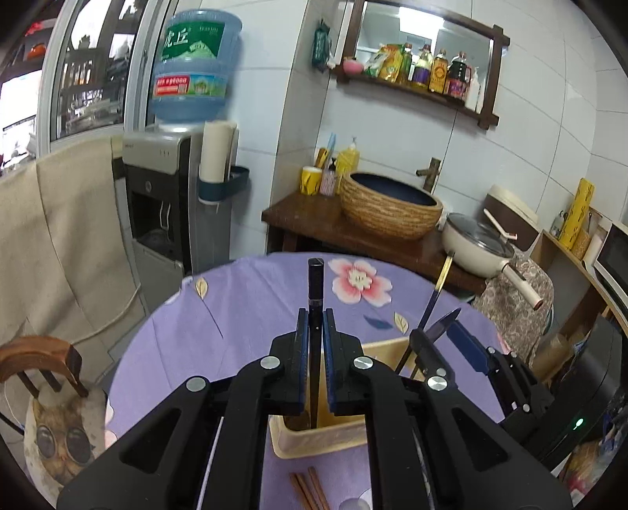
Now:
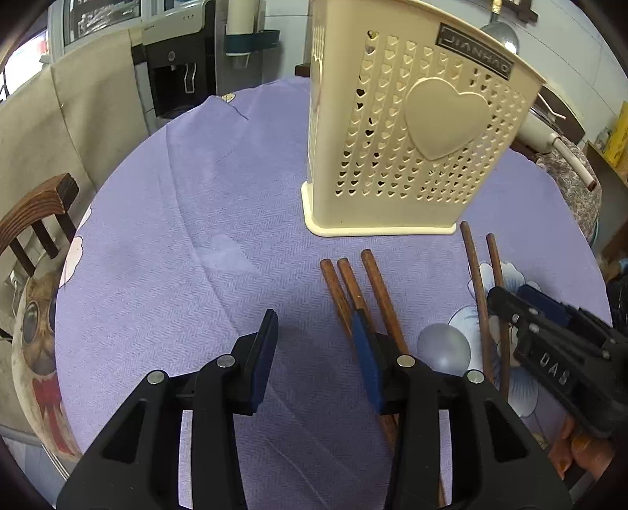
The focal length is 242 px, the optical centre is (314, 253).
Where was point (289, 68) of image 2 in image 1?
[257, 207]
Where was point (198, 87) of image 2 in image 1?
[171, 223]
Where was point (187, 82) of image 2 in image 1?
[162, 218]
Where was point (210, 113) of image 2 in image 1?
[190, 315]
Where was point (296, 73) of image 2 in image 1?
[263, 220]
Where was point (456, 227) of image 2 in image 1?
hidden
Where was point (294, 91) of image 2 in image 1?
[260, 286]
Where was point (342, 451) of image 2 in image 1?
out of view
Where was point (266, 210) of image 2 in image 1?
hidden
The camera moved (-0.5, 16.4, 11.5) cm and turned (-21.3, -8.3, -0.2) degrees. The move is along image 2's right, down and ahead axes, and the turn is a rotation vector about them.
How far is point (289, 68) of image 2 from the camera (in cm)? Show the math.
Match in image 1: (257, 207)
Lens distortion: too large to triangulate
Depth by eye: about 64.6 cm
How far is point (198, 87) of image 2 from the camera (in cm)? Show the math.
Match in image 1: (171, 223)
Lens distortion: too large to triangulate
Depth by eye: about 53.3 cm
